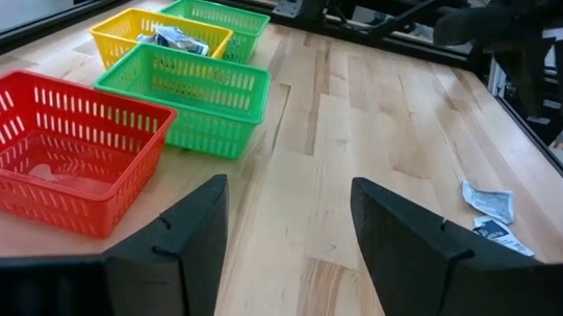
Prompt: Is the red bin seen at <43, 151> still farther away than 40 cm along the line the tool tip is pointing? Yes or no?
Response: no

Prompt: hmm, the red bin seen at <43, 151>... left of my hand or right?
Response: left

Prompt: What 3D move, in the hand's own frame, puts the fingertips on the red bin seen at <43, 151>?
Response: left by 21.9 cm / down by 7.0 cm / forward by 19.3 cm

